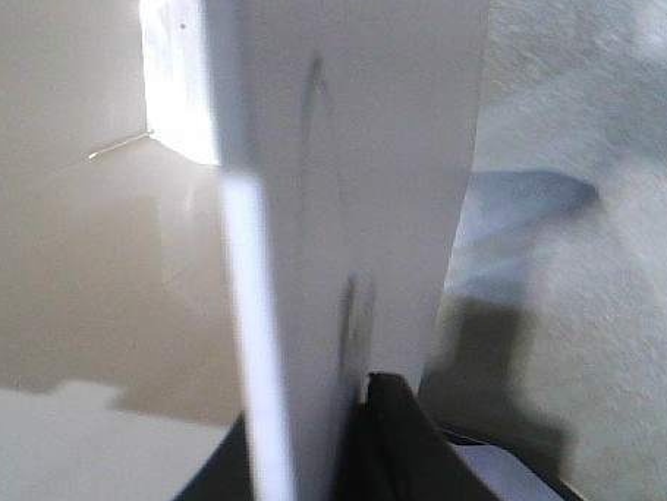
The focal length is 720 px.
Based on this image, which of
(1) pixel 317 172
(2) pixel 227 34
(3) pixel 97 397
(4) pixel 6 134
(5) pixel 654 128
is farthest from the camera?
(5) pixel 654 128

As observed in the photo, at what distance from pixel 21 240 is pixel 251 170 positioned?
0.366 m

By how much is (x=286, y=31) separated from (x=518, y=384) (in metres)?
0.739

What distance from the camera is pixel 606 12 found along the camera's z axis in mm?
668

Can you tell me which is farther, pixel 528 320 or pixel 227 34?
pixel 528 320

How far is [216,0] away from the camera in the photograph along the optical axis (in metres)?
0.066

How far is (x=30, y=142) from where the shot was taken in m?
0.443

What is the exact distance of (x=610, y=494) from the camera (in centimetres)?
74.9

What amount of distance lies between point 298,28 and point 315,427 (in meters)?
0.050

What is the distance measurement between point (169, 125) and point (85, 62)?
0.375 ft

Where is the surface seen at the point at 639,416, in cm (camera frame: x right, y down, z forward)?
(30.3, 16.5, 72.5)

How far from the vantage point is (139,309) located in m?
0.408

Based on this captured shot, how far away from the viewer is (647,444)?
0.727 metres

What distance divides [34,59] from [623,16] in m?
0.507

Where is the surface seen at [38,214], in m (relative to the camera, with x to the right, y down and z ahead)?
(-0.172, -0.021, 0.425)

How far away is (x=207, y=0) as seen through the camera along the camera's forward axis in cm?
6.6

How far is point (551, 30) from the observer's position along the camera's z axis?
686 mm

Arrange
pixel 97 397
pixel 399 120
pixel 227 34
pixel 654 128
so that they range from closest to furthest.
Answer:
pixel 227 34 → pixel 399 120 → pixel 97 397 → pixel 654 128

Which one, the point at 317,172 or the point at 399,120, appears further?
the point at 399,120

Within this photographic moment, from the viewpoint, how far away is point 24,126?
1.443 ft

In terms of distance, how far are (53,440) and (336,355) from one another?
8.27 inches

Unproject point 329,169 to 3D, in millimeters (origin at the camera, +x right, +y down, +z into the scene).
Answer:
(-1, -12, 103)
